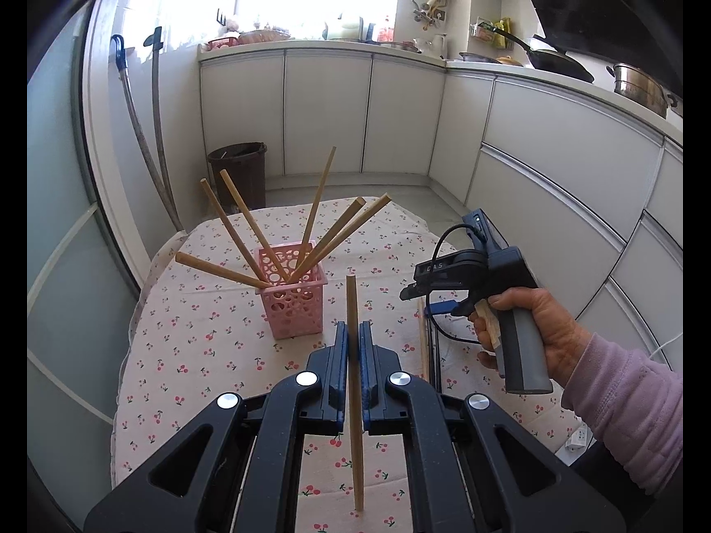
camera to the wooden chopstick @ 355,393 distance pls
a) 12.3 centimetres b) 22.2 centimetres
a
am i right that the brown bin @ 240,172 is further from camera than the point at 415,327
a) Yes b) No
a
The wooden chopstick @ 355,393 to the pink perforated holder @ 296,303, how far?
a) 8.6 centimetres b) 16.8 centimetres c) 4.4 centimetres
b
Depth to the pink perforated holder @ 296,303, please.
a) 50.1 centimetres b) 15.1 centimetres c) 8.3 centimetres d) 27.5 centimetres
d
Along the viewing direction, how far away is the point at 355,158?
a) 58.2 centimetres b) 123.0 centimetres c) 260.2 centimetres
b
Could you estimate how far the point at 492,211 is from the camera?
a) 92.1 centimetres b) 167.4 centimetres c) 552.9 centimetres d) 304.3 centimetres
a
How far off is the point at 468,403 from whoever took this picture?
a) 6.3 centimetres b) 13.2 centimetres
a
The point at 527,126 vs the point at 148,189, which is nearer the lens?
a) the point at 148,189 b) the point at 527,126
a
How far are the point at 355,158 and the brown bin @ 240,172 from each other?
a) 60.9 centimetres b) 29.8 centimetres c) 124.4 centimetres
a
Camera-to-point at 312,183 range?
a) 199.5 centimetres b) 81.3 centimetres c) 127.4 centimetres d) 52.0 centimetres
c
